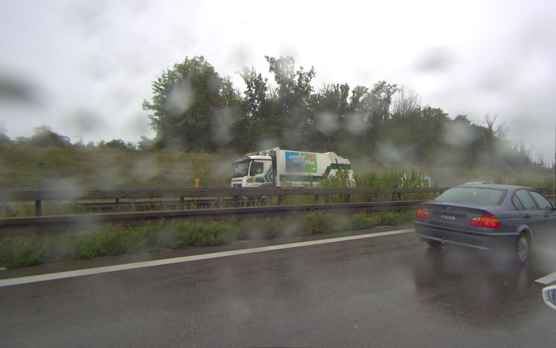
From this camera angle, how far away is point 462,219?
4.90 metres

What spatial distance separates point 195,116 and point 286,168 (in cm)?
3875

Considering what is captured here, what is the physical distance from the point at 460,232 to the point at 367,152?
6935cm

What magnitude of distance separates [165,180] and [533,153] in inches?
1343

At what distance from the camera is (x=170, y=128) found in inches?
1755

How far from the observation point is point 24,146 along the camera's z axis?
28.7 meters

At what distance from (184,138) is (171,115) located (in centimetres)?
441

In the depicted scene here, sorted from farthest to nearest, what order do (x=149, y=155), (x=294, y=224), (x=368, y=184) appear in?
(x=149, y=155), (x=368, y=184), (x=294, y=224)

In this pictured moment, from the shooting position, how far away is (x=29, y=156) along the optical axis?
27133 millimetres

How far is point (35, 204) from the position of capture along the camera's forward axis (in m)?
5.34

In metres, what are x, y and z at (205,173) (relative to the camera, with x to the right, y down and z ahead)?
(-8.63, -0.29, 32.80)

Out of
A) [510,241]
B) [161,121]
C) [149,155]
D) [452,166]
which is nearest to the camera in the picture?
[510,241]

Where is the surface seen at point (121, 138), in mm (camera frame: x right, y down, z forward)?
(-20347, -4590, 36615)

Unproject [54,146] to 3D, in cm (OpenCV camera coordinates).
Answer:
(-2430, -304, 3073)

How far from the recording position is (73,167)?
27.4m

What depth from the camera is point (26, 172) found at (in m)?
24.8

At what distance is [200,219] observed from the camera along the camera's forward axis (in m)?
6.61

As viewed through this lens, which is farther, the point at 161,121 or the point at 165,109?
the point at 161,121

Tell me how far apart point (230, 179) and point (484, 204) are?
29.7m

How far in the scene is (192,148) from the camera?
46.3m

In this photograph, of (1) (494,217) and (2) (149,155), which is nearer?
(1) (494,217)

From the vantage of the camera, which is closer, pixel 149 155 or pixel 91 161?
pixel 91 161

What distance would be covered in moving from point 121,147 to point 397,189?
35014 mm
